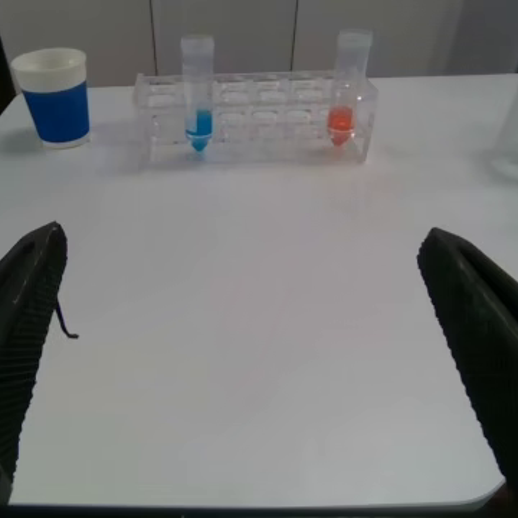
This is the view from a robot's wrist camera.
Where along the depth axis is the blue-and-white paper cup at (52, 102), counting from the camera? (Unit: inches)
It's 19.2 inches away.
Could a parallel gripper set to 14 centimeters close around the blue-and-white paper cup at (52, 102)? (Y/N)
Y
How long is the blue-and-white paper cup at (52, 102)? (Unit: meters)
It's about 0.107 meters long.
